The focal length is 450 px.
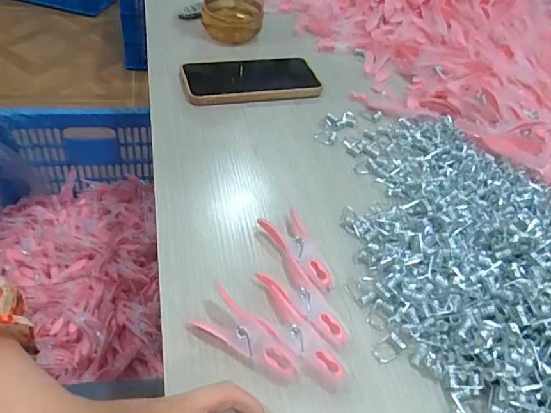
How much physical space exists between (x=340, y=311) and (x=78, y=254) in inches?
24.41

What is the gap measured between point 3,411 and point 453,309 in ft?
0.949

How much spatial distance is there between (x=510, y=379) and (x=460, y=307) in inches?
2.08

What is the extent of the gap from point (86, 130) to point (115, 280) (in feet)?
1.349

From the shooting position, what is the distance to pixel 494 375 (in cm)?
30.2

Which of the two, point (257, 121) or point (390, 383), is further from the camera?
point (257, 121)

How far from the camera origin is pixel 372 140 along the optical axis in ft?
1.580

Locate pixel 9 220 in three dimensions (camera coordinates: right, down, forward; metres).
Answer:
(-0.590, 0.031, 0.955)

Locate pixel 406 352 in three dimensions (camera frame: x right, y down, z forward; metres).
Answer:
(0.091, 0.102, 0.323)

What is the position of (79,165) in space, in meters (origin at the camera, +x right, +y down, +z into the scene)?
(-0.481, -0.100, 1.066)

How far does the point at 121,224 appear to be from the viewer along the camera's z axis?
0.932 meters

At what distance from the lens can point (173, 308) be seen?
0.322 metres

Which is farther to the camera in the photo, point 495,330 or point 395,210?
point 395,210

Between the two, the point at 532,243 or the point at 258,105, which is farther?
the point at 258,105

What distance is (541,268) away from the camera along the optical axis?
0.335 meters

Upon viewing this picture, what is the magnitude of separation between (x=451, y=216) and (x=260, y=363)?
8.20 inches

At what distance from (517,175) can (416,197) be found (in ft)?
0.339

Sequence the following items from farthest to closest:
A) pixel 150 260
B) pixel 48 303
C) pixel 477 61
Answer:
pixel 150 260 > pixel 48 303 > pixel 477 61

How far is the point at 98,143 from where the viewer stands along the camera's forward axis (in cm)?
103.6

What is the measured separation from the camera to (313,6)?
2.179 ft

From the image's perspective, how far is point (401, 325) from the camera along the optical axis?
1.090 ft

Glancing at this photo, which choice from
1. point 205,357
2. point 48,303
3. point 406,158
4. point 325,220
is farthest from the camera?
point 48,303

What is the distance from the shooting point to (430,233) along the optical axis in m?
0.380
